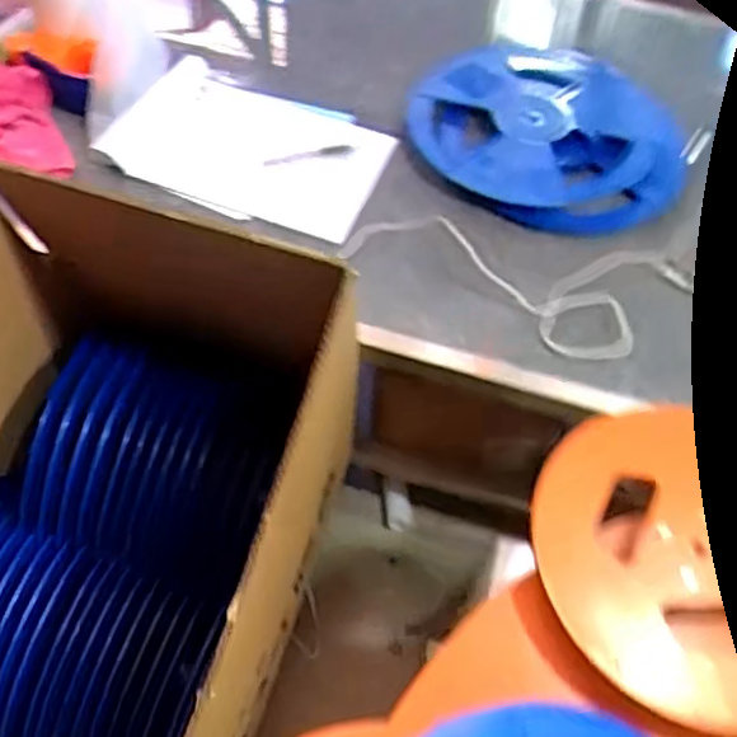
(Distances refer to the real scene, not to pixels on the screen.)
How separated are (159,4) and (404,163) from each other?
0.518 meters

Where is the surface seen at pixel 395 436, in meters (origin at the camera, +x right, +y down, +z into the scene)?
(0.038, 0.094, 1.087)

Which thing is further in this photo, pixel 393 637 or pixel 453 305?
pixel 393 637

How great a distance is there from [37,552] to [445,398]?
0.517m

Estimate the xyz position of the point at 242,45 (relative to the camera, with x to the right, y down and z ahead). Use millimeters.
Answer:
(-213, -545, 1326)

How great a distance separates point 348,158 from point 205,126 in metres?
0.189

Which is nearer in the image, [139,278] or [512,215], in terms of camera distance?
[139,278]

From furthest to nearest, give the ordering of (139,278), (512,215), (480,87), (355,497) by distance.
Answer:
(355,497)
(480,87)
(512,215)
(139,278)

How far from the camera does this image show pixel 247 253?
0.687m

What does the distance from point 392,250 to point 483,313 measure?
131mm

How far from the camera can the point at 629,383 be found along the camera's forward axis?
862 mm

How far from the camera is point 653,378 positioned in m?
0.857

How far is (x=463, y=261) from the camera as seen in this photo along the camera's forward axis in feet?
2.997

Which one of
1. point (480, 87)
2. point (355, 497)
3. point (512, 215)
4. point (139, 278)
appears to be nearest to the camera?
point (139, 278)

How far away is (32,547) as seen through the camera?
0.821m

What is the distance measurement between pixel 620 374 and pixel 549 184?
0.842ft

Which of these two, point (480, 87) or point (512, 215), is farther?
point (480, 87)

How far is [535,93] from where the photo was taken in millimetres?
1023

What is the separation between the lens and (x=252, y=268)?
0.710 meters

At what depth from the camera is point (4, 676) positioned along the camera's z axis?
2.575 feet

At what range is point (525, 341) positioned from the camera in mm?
880

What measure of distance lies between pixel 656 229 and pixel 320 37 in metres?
0.619

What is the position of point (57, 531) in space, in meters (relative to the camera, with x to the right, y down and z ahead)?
(-0.333, 0.175, 0.845)
